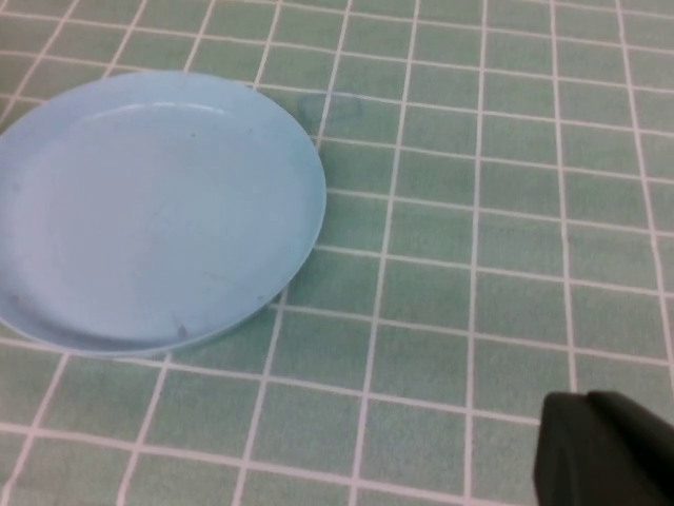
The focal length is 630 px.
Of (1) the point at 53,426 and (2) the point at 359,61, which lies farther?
(2) the point at 359,61

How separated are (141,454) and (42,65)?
0.277m

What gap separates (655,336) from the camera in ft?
1.079

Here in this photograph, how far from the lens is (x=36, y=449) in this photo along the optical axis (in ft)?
0.941

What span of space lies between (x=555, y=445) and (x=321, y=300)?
234 millimetres

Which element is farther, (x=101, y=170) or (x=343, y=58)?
(x=343, y=58)

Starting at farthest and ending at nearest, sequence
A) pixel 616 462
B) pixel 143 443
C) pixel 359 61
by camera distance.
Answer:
pixel 359 61, pixel 143 443, pixel 616 462

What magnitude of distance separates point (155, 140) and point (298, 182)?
9.4 centimetres

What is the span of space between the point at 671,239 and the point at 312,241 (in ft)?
0.670

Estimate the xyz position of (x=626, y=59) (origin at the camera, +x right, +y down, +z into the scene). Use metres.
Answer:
(0.207, -0.140, 0.446)

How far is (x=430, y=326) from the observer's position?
32.8cm

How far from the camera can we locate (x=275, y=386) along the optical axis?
1.006 feet

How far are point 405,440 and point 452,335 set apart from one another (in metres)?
0.060

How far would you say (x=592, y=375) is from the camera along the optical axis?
31.6cm

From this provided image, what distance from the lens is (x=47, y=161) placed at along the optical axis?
37.8 cm

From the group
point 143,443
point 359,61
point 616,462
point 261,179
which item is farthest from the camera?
point 359,61

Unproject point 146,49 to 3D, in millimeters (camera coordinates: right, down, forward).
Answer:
(-124, -145, 437)

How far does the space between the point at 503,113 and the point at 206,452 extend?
0.278 m

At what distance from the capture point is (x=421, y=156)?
391 millimetres

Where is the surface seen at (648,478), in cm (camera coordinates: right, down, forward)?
(4.2, 2.8, 8.4)

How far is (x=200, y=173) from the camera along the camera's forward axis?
1.237 feet

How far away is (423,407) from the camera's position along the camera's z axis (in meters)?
0.304
